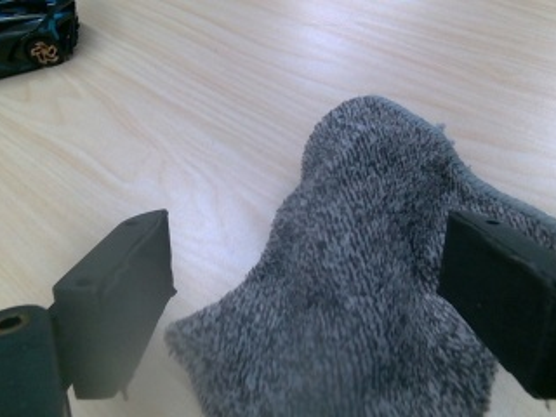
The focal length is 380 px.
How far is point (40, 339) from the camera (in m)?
0.057
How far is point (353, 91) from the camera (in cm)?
23.1
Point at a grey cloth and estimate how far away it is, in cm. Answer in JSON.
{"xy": [334, 337], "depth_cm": 11.4}
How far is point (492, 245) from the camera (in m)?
0.078
